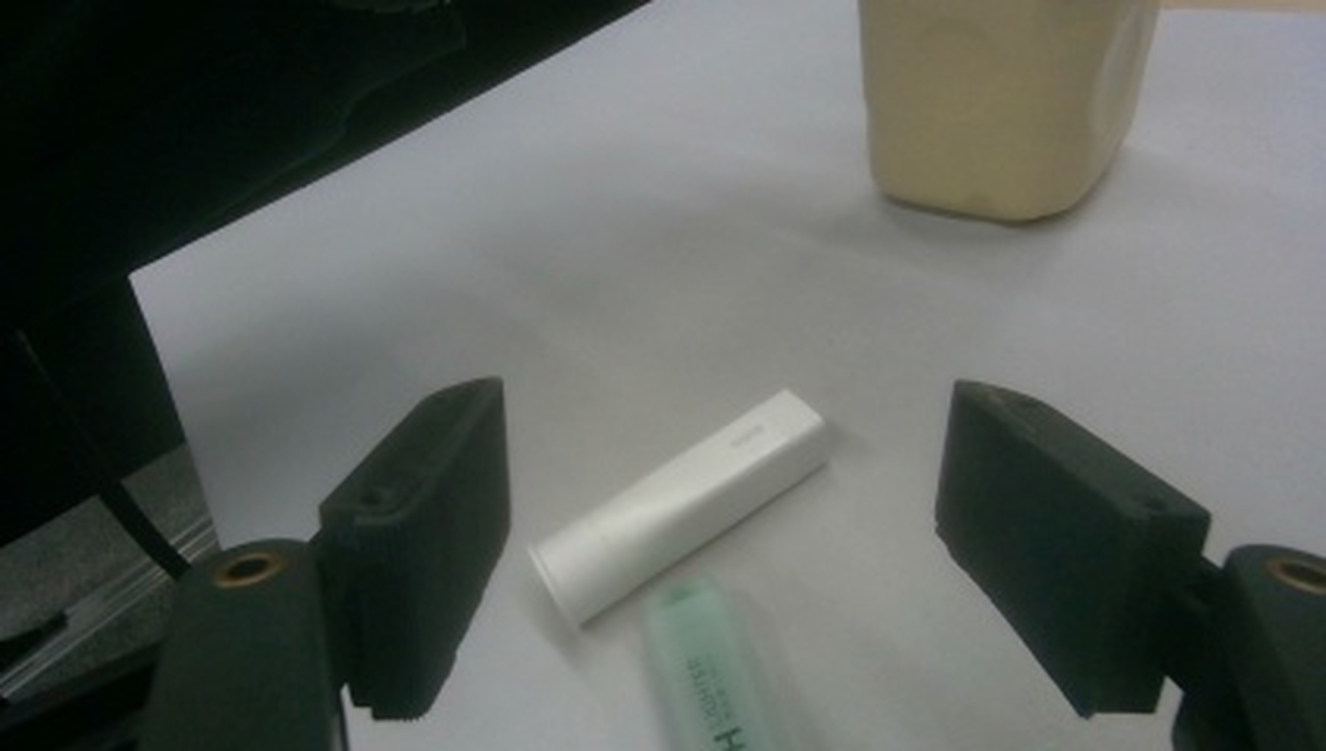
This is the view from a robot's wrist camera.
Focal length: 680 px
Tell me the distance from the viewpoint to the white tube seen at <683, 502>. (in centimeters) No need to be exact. 18 cm
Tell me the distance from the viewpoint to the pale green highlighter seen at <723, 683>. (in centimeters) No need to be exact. 15 cm
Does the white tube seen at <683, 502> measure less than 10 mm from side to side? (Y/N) N
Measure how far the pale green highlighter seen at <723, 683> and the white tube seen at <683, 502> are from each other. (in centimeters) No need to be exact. 5 cm
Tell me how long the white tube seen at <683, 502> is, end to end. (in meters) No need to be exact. 0.09 m
